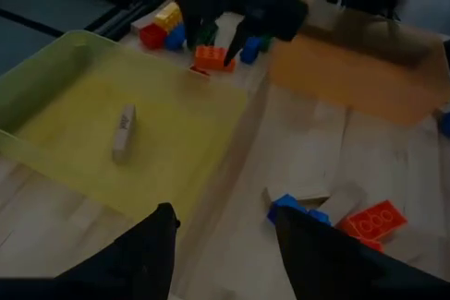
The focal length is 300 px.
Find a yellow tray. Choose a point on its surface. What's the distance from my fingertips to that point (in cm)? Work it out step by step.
Where the fingertips would meet: pixel (231, 221), depth ~ 11.0 cm
Yellow tray: pixel (44, 112), depth ~ 38.8 cm
Ahead = object depth - fingertip depth = 38.8 - 11.0 = 27.8 cm
Right of the fingertips ~ -21.7 cm
Down from the fingertips ~ -9.3 cm
Distance = sqrt(ahead**2 + right**2 + down**2) = sqrt(27.8**2 + (-21.7)**2 + (-9.3)**2) = 36.5 cm
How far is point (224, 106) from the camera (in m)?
0.382
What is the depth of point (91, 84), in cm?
42.8
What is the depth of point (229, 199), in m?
0.343
